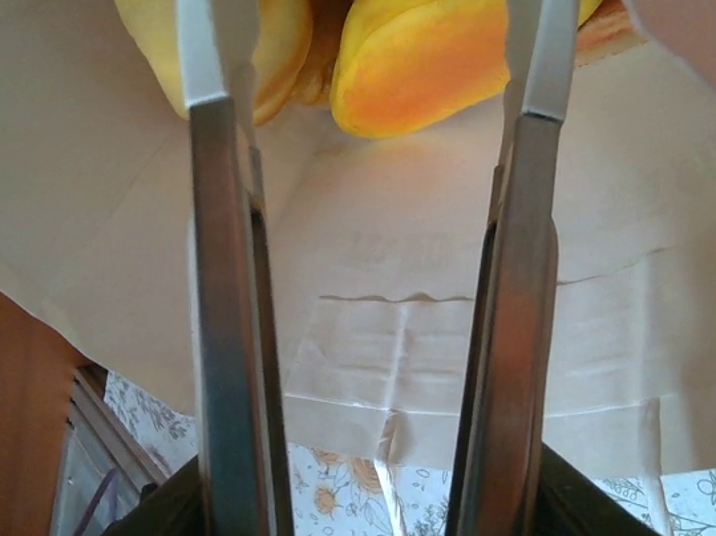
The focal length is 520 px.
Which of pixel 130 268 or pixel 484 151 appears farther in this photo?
pixel 484 151

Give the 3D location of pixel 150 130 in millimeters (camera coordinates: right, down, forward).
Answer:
(-69, -46, 174)

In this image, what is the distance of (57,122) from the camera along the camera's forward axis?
15.4cm

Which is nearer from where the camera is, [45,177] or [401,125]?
[45,177]

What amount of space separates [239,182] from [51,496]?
0.784 metres

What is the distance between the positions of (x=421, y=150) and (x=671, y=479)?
0.176 m

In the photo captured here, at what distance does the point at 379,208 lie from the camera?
0.732 feet

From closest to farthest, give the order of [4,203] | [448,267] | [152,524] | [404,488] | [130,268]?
[152,524] < [4,203] < [130,268] < [448,267] < [404,488]

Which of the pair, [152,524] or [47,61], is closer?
[152,524]

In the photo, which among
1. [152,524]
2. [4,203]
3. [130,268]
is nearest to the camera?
[152,524]

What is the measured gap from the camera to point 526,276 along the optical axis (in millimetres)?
75

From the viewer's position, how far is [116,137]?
166 millimetres

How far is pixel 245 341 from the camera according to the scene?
0.243 ft

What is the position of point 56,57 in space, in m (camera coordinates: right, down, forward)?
(-0.090, -0.063, 0.155)

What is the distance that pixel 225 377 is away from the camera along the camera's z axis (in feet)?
0.239

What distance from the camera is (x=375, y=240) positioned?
8.49 inches

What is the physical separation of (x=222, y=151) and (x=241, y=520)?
0.053m

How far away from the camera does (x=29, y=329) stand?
1.930ft

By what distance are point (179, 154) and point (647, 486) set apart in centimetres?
23.3

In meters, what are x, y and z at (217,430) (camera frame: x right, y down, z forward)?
(-0.020, 0.023, 0.071)

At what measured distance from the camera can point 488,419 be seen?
0.235ft

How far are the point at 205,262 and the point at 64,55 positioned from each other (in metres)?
0.122
